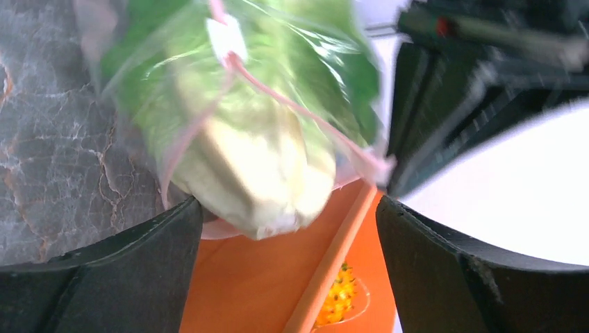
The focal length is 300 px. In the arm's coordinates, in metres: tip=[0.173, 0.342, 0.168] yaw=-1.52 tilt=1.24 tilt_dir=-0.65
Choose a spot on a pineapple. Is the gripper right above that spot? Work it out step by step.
Pineapple: pixel (338, 305)
Going straight down, the gripper lands at: (289, 201)
Offset right in the image ≈ 0.219 m
Offset up in the image ≈ -0.176 m
Image right, in the arm's axes = (cos(yaw), sin(yaw)) = (cos(-1.52), sin(-1.52)) = (0.051, -0.999)
Image up, in the arm's axes = (-sin(yaw), cos(yaw)) = (0.999, 0.051)
Move = offset right * image right + offset up * image up = 0.219 * (0.051, -0.999) + (-0.176) * (0.999, 0.051) = (-0.165, -0.228) m
Goal = tip + move = (0.173, 0.342) + (-0.165, -0.228) = (0.008, 0.114) m
Length of the move = sqrt((-0.165)^2 + (-0.228)^2) = 0.281 m
Lined up (within 0.02 m)? 0.281 >= 0.02, so no
